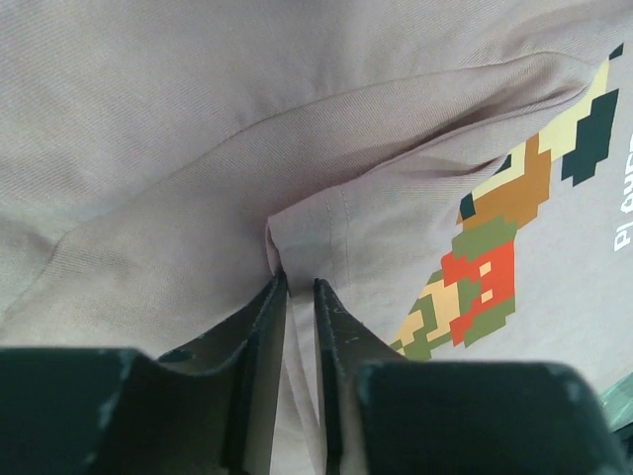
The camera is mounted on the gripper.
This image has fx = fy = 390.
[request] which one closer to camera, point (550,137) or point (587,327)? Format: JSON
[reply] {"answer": "point (550,137)"}
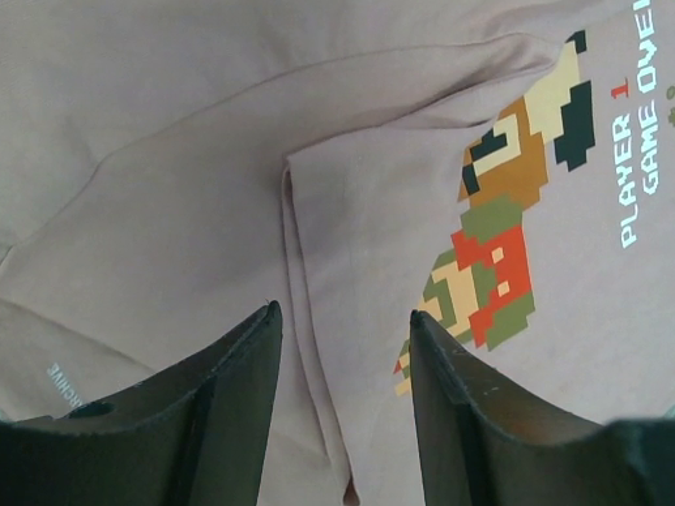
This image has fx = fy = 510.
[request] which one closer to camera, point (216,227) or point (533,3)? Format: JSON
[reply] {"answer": "point (216,227)"}
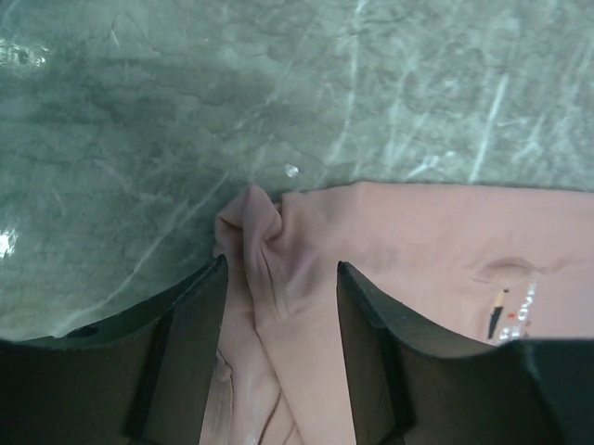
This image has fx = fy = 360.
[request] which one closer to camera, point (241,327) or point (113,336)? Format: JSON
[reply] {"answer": "point (113,336)"}
